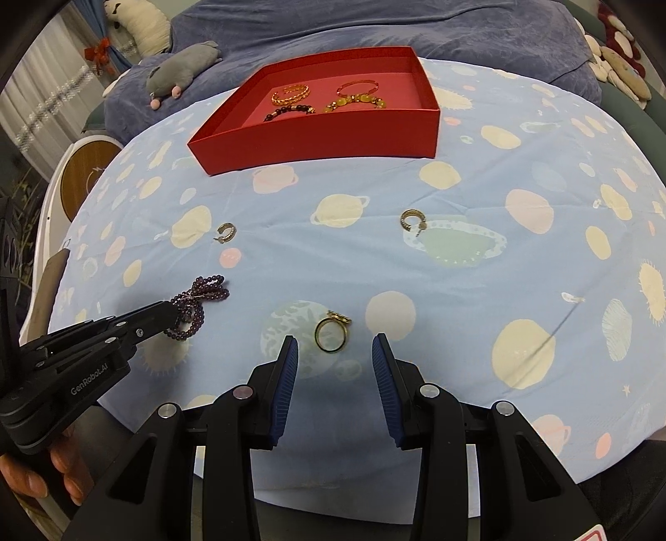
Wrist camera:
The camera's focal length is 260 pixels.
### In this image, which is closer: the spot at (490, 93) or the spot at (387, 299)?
Between the spot at (490, 93) and the spot at (387, 299), the one that comes first in depth is the spot at (387, 299).

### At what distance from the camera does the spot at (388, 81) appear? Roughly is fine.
The depth of the spot at (388, 81) is 283 millimetres.

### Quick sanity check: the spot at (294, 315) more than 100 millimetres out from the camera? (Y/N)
Y

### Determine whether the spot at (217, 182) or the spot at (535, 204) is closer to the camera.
Comparing the spot at (217, 182) and the spot at (535, 204), the smaller distance from the camera belongs to the spot at (535, 204).

